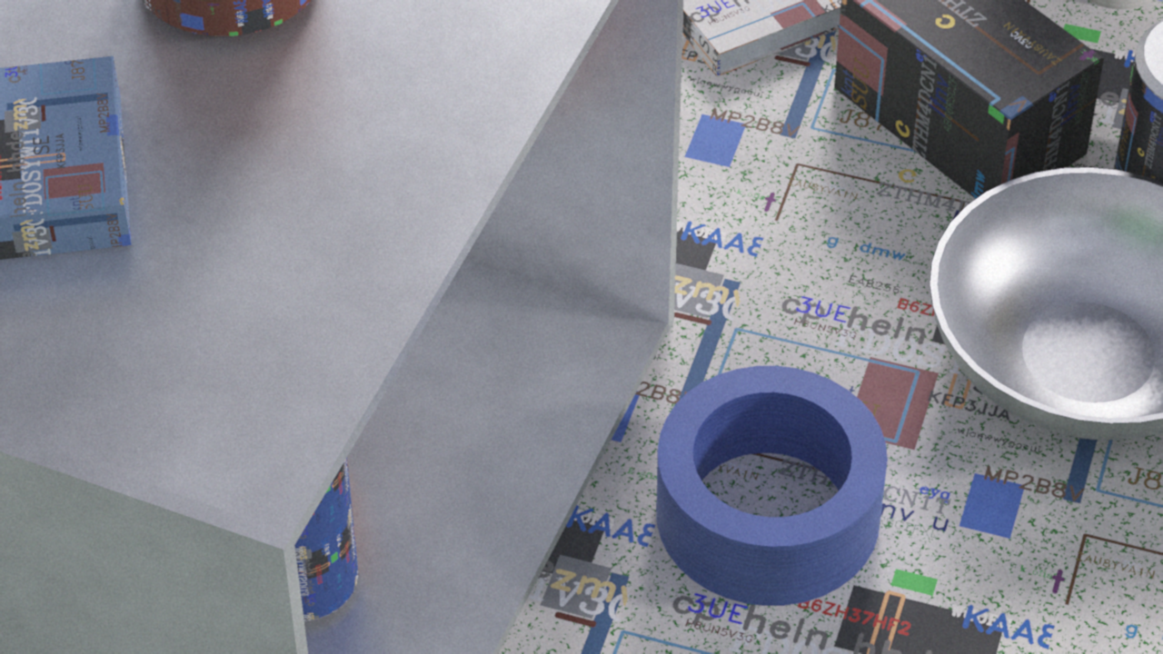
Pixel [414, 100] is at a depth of 1.26 metres.
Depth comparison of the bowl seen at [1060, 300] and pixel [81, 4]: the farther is the bowl seen at [1060, 300].
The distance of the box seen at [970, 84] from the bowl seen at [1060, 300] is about 0.12 metres.
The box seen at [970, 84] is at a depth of 1.59 metres.
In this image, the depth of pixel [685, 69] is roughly 1.70 metres.
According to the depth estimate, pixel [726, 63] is 1.69 metres from the camera.
